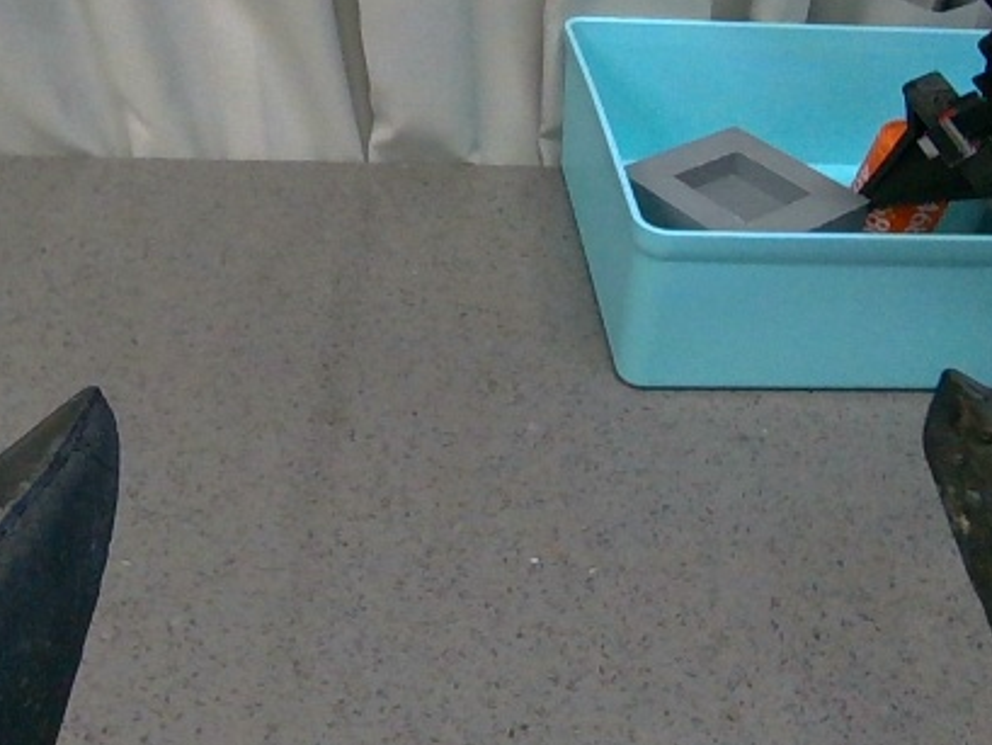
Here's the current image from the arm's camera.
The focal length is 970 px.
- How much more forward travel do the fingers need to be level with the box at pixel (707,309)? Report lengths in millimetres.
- around 289 millimetres
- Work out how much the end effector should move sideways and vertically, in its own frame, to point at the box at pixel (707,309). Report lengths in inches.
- 4.8 inches to the right, 7.3 inches down
